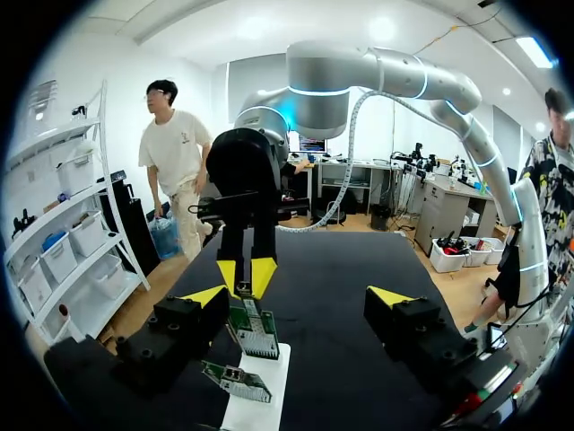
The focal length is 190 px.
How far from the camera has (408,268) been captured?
1.478 feet

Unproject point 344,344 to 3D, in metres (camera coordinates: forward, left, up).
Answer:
(0.278, -0.088, -0.224)

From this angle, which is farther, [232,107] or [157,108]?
[232,107]

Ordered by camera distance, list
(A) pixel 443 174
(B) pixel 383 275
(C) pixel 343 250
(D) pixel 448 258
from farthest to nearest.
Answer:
(A) pixel 443 174 > (D) pixel 448 258 > (C) pixel 343 250 > (B) pixel 383 275

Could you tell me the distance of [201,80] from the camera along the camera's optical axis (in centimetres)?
222.3

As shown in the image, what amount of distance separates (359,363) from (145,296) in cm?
172.4

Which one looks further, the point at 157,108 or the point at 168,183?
the point at 168,183

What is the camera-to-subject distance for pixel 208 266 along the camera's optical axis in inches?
19.11

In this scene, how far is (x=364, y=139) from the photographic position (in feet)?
8.462

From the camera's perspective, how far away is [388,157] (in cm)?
260.6

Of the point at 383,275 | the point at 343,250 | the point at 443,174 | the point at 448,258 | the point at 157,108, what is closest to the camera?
the point at 383,275

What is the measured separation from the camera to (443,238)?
1.479 m

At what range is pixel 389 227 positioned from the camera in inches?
89.19

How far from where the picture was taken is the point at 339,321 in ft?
1.073

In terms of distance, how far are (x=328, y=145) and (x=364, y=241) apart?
2385mm

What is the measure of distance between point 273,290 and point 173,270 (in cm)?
161.9

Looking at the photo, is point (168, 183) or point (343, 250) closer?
point (343, 250)

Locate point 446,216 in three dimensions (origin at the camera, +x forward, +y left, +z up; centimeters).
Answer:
(142.5, -147.5, 2.8)

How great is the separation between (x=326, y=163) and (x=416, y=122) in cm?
175.5

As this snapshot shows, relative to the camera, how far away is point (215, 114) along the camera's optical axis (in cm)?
277.0

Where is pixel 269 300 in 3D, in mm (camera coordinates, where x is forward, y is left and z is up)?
(386, 58, -177)

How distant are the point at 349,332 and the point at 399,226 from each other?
2366 millimetres

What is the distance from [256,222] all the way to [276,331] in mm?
232
